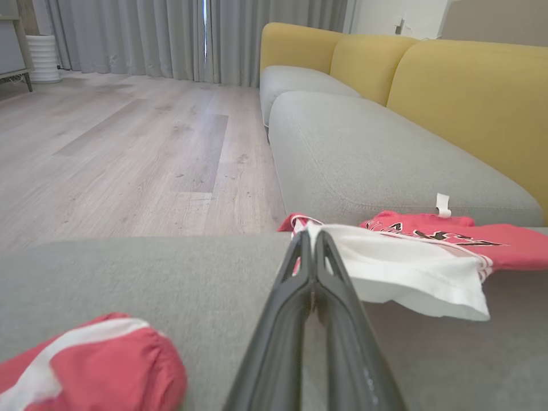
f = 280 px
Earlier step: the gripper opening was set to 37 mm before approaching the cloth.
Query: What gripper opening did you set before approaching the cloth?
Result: 37 mm
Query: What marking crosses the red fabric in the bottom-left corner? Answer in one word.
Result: Stripe
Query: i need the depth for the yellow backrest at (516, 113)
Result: Looks like 0.71 metres.
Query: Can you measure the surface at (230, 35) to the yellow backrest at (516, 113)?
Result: Just about 3.02 metres.
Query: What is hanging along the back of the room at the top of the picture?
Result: Those are long grey curtains.
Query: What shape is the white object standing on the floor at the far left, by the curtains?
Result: It is roughly cylindrical.
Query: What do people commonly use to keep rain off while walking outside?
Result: An umbrella
